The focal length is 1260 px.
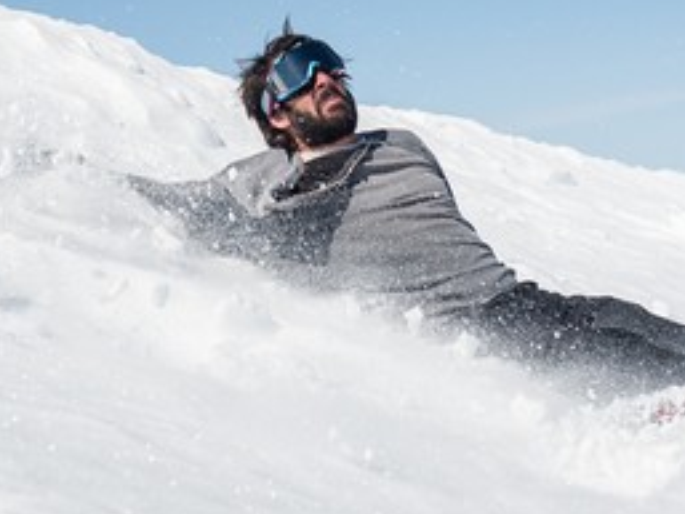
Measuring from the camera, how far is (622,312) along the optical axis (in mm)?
4730

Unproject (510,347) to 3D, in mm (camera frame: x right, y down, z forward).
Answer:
(633, 341, 4717)

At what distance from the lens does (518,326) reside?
4.72 meters

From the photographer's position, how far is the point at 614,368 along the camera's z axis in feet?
15.2

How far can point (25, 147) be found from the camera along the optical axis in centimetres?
561

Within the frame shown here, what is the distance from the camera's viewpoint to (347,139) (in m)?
5.31

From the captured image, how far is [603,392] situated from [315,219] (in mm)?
1347

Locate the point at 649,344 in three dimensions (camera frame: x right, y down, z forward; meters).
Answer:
(1.14, 0.33, 4.63)

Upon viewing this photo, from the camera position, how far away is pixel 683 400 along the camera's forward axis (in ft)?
14.0

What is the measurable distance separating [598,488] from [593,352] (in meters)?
1.02

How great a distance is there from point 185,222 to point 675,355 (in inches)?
81.9

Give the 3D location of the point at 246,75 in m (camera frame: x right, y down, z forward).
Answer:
(-0.44, -0.83, 5.76)

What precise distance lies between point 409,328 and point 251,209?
873mm

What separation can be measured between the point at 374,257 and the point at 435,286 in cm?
28

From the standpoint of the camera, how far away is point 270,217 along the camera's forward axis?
5098 mm

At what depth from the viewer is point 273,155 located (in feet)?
17.3

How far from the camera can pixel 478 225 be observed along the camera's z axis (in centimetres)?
874
